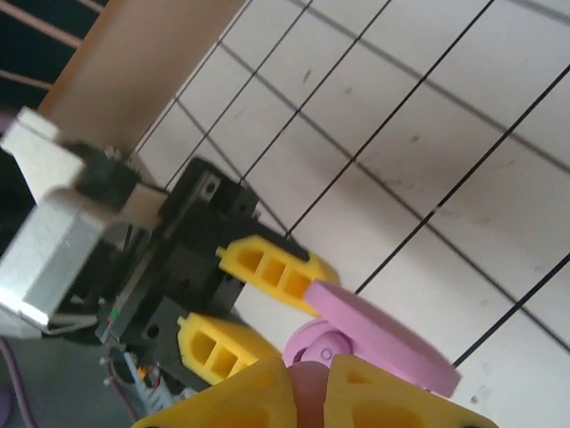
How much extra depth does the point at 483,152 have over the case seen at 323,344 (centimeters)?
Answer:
19.0 centimetres.
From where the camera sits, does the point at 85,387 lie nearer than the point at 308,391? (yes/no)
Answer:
No.
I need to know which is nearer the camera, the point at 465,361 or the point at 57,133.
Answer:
The point at 57,133.
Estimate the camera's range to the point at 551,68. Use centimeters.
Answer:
34.0 centimetres.
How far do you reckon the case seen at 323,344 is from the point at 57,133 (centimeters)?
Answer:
12.1 centimetres.
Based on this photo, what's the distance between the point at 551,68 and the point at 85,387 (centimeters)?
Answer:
62.8 centimetres.
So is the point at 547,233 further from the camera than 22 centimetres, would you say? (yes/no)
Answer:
Yes.
